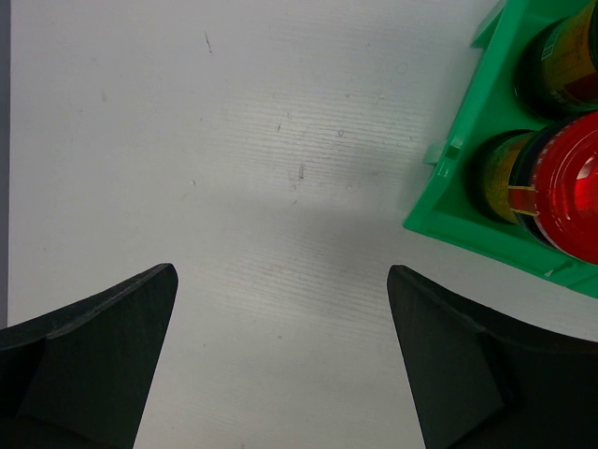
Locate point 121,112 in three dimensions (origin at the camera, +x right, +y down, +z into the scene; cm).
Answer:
(-15.5, -10.5, 32.4)

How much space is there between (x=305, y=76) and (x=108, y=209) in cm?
21.6

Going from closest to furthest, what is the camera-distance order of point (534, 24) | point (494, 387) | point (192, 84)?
point (494, 387), point (534, 24), point (192, 84)

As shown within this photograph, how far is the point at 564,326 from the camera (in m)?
0.28

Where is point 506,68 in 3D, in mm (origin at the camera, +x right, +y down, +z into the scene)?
(150, -114, 255)

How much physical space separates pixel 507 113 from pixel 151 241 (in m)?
0.31

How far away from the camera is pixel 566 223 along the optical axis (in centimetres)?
14.9

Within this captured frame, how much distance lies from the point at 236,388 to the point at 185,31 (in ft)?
1.06

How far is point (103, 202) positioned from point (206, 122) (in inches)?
5.03

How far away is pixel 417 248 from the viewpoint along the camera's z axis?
296 millimetres

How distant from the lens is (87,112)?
33.0 cm

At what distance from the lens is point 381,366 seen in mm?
317

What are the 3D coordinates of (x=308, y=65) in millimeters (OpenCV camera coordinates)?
(11, -130, 289)

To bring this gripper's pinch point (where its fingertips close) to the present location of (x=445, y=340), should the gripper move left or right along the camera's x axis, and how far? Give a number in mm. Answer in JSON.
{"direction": "right", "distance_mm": 45}

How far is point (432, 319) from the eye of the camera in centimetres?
10.5

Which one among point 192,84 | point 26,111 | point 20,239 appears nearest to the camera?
point 192,84

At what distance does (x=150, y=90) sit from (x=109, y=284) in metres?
0.19

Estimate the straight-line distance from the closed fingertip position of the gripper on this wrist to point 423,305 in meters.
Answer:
0.06

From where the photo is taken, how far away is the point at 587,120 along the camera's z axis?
0.14 metres

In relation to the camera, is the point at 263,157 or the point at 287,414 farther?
the point at 287,414

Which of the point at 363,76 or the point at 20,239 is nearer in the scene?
the point at 363,76

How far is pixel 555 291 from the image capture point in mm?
281

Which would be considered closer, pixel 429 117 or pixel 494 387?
pixel 494 387

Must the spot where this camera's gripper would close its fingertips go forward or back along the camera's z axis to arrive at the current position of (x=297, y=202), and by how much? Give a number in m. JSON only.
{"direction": "forward", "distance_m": 0.158}

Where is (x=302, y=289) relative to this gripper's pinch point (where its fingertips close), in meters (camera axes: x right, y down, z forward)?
(0.012, 0.035, 0.170)

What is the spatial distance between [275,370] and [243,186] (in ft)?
0.56

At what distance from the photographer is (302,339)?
0.33 metres
